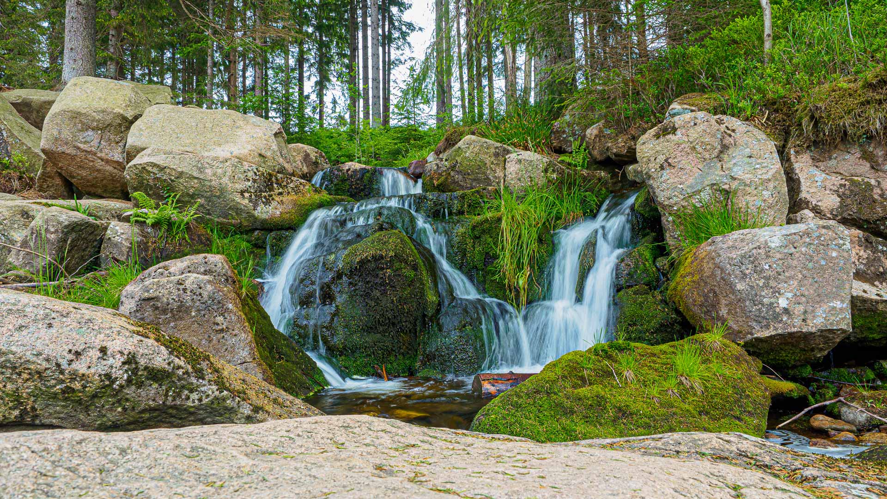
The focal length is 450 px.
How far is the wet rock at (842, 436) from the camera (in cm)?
325.8
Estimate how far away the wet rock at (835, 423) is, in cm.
343.9
